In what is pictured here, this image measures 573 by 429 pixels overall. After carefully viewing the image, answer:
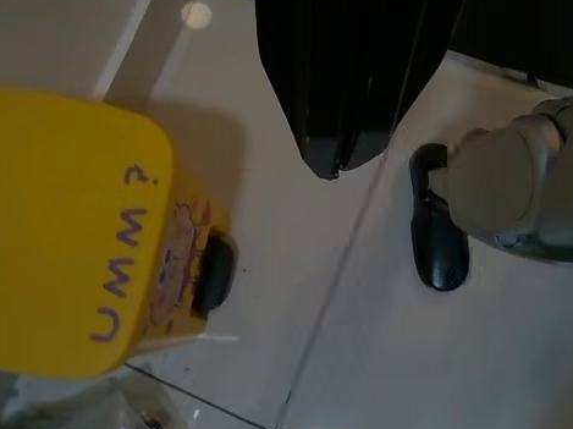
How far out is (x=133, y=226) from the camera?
370mm

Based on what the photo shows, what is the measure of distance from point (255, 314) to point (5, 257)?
12.67 inches

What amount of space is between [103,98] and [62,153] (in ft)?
0.686

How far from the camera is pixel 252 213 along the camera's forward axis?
2.086ft

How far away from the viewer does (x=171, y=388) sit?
0.601 m

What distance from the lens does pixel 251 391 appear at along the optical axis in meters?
0.600

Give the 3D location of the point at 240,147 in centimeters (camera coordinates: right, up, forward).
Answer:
(-6.1, 8.8, 64.7)

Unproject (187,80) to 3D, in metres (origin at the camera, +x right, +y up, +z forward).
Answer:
(-0.134, 0.181, 0.663)

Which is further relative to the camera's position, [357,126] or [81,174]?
[81,174]

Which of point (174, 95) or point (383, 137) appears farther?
point (174, 95)

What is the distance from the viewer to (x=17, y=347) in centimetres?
35.4

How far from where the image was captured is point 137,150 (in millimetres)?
379

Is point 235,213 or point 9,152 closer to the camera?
point 9,152

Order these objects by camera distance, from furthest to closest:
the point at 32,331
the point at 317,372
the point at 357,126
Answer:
1. the point at 317,372
2. the point at 32,331
3. the point at 357,126

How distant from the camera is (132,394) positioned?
0.597 m

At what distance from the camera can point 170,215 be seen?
15.51 inches

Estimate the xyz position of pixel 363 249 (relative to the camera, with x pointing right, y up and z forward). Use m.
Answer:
(0.099, -0.046, 0.623)

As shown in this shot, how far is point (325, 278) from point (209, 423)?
233 millimetres

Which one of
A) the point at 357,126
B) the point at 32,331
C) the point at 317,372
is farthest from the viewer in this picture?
the point at 317,372

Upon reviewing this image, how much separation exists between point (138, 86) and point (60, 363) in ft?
1.270

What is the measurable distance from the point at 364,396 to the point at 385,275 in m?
0.154

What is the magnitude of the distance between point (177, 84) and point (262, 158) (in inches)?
6.05

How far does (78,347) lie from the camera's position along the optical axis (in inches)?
13.98
